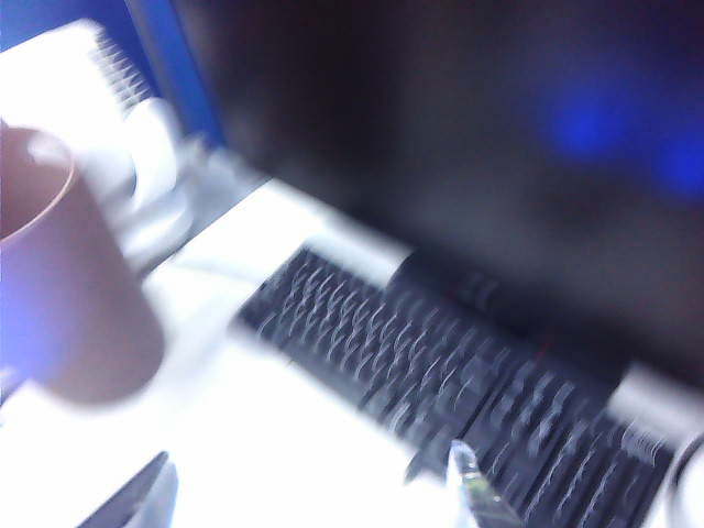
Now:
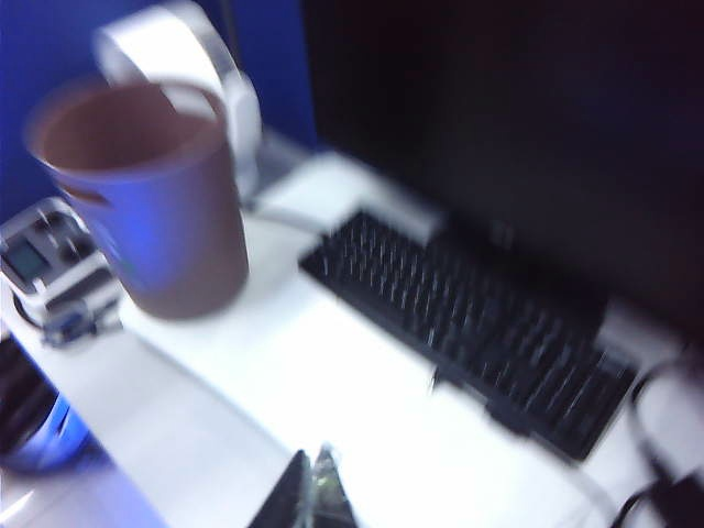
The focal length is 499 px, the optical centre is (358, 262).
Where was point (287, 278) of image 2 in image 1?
[219, 342]
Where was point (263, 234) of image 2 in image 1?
[189, 286]
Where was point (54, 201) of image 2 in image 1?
out of view
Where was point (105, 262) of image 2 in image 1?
hidden
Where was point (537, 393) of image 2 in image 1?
[540, 496]
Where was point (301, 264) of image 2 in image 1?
[233, 327]
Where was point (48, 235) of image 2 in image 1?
out of view
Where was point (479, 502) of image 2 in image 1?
out of view
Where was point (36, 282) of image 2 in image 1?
out of view
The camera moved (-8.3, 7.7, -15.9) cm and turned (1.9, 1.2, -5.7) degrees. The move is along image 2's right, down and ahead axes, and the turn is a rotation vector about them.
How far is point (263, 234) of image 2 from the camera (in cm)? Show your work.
Same point in image 1: (189, 286)
Lens distortion: small
With the camera's turn undone = (189, 286) rotated by (-1.9, -1.2, 5.7) degrees = (175, 285)
Disparity in x = 175 - 263 = -88 px
Pixels from centre = 175 - 358 = -183 px
Depth = (focal length · move right - pixels from centre · move ahead) / disparity = (499 · (-8.3) - (-183) · (-15.9)) / (-88) = (-4141.7 - 2909.7) / (-88) = -7051.4 / (-88) = 80.1 cm
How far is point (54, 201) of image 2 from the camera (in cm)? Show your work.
Same point in image 1: out of view, so can't triangulate
Depth by eye ≈ 84.4 cm
